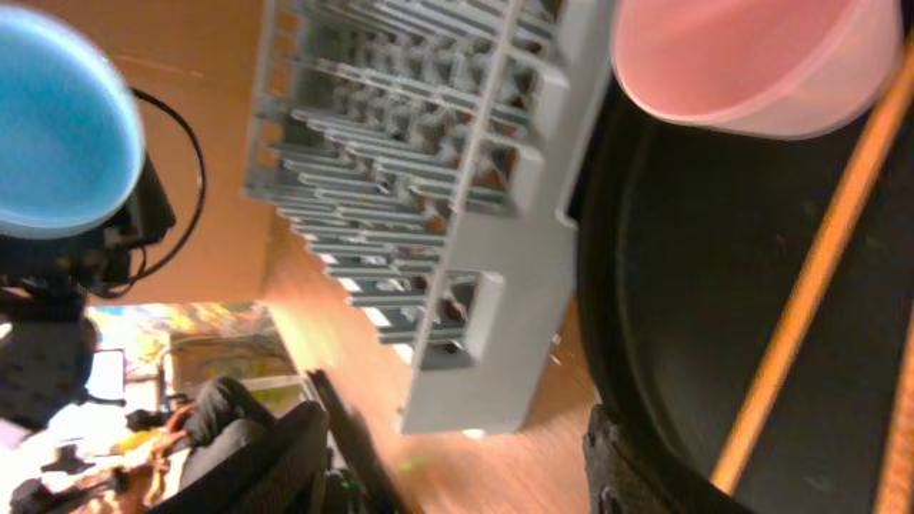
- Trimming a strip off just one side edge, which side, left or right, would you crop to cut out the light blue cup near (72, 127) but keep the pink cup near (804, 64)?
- Left
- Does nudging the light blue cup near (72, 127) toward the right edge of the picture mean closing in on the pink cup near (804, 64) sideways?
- Yes
